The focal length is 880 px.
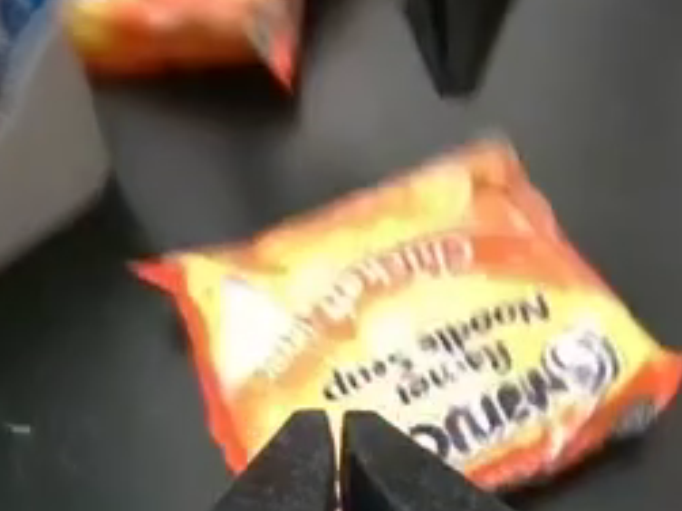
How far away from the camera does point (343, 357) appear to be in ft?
0.786

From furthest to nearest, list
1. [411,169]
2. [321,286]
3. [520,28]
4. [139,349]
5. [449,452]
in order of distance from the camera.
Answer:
1. [520,28]
2. [411,169]
3. [139,349]
4. [321,286]
5. [449,452]

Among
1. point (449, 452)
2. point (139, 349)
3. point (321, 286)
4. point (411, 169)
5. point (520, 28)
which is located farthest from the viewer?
point (520, 28)

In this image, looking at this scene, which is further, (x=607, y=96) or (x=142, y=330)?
(x=607, y=96)

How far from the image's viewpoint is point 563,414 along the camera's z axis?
23.1 cm

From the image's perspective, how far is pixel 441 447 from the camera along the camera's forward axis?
22.6 cm

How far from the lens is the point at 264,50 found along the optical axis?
355 millimetres

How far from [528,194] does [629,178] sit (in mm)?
63

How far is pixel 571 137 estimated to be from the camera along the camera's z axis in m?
0.335

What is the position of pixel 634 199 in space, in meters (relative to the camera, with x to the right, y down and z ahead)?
(0.099, -0.019, 0.314)

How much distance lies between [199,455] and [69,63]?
0.141 meters

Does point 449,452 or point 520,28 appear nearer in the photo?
point 449,452

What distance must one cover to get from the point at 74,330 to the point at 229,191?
3.11 inches

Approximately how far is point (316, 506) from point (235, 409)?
171 mm

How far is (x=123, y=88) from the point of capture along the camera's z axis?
1.241 feet

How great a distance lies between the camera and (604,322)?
0.787 feet

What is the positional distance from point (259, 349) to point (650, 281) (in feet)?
0.428

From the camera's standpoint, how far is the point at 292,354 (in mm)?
244

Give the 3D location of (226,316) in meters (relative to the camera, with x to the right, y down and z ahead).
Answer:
(-0.034, 0.018, 0.258)

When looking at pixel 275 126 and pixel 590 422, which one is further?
pixel 275 126

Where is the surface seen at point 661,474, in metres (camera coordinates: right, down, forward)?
(0.088, 0.061, 0.251)

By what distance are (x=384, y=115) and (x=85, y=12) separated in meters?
0.135

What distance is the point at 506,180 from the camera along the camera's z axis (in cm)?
27.6
